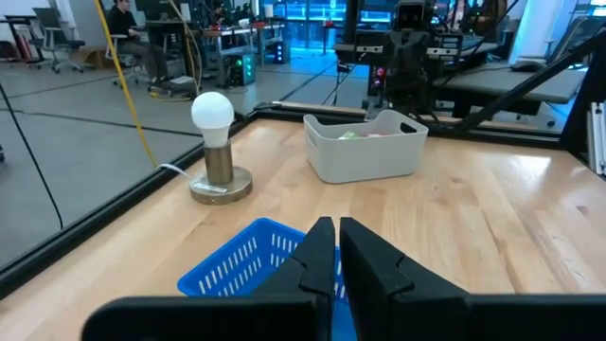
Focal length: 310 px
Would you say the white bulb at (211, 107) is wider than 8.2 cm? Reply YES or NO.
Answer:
NO
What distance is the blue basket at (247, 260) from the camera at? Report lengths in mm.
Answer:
Roughly 334 mm
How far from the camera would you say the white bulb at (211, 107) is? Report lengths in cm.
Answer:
Roughly 45.2 cm
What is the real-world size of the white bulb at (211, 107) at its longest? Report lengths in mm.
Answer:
Roughly 84 mm
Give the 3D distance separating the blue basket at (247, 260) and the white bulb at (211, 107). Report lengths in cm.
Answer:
Roughly 23.7 cm
